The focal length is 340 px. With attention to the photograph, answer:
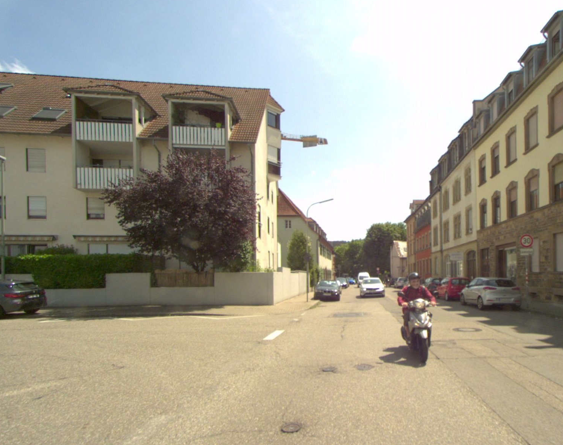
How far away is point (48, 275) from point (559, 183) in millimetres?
24257

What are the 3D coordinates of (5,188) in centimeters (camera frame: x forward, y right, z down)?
(2399, -1470, -155)

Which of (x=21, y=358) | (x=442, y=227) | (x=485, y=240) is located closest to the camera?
(x=21, y=358)

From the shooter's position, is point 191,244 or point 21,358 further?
point 191,244

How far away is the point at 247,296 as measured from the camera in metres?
18.0

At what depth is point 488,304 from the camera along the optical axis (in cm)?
1265

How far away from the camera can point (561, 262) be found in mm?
13395

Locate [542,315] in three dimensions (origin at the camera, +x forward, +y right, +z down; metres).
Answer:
(10.97, 9.97, 3.43)

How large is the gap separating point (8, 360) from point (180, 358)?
3.55 meters

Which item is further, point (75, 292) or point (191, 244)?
point (75, 292)

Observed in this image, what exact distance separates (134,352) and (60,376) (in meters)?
1.71

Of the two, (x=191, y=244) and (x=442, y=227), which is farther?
(x=442, y=227)

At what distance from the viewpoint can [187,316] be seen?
14955mm

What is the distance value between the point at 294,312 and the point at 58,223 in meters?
15.2

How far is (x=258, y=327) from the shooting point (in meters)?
11.4

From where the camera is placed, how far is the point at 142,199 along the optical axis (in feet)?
58.1

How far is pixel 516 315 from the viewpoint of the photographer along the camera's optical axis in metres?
11.8

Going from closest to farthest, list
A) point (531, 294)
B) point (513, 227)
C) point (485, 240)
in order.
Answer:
point (531, 294) < point (513, 227) < point (485, 240)

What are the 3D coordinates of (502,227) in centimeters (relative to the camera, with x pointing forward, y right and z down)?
(1954, 1403, 14)

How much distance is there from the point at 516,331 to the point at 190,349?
866 centimetres

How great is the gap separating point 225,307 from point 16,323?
732 cm

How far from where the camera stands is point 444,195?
34.2 meters

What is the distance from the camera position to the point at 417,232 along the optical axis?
49209mm
